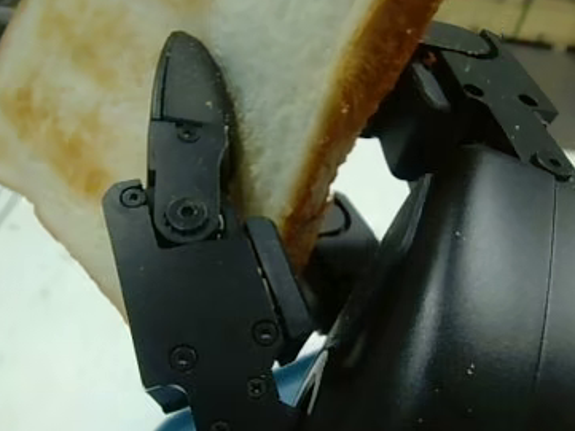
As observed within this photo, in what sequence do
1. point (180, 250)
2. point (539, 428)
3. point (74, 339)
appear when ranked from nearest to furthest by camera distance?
point (539, 428)
point (180, 250)
point (74, 339)

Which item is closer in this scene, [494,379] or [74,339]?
[494,379]

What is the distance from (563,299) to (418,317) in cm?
2.1

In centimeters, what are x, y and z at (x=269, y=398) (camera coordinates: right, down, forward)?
(-0.3, 2.7, 6.8)

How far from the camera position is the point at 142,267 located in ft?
0.244

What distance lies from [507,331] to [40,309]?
0.975 feet

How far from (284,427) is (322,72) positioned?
62 millimetres

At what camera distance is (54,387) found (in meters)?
0.257

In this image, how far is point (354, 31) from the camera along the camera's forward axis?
0.088 m

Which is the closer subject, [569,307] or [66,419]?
[569,307]

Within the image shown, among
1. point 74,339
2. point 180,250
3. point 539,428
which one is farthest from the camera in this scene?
point 74,339

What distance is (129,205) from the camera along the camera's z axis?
3.12 inches

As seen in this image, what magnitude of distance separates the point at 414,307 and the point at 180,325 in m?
0.035

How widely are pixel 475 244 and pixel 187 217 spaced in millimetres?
44

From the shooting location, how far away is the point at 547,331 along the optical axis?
5.9 centimetres

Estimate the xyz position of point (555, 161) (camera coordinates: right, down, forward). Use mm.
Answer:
(50, -10, 89)

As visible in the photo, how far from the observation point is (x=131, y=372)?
0.881ft

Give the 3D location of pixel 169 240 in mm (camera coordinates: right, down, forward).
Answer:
(-19, 4, 77)

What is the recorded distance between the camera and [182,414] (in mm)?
242

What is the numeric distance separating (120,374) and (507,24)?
425.1cm

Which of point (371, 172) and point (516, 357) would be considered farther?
point (371, 172)

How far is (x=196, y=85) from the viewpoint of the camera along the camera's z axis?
93 mm

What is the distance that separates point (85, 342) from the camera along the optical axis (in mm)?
280
